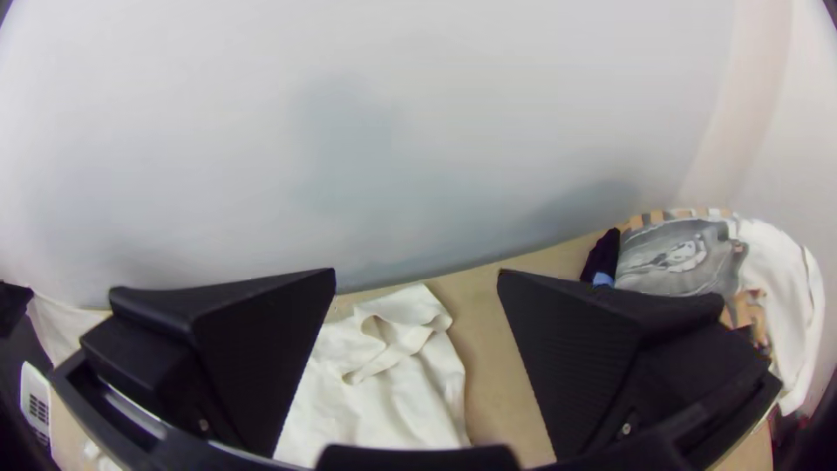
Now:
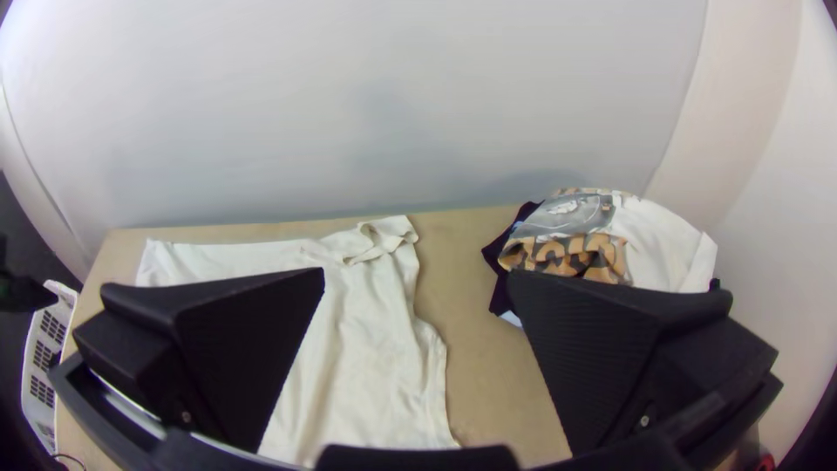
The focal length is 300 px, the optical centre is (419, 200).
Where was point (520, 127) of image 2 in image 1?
[570, 132]
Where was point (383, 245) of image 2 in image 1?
[400, 343]
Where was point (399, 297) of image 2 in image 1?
[444, 424]
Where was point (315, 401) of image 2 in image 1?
out of view
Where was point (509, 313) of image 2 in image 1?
hidden
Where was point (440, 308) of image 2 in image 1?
[508, 427]
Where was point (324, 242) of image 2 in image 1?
hidden
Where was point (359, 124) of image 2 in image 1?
[332, 157]
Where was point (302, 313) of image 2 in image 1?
on the gripper
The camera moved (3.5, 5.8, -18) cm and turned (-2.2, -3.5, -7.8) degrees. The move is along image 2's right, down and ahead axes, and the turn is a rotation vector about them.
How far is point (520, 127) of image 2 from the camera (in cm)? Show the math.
Same point in image 1: (570, 132)
Lens distortion: too large to triangulate
Estimated depth ≈ 48.1 cm
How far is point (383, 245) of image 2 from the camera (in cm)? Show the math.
Same point in image 1: (400, 343)
Lens distortion: too large to triangulate
Estimated depth ≈ 46.2 cm
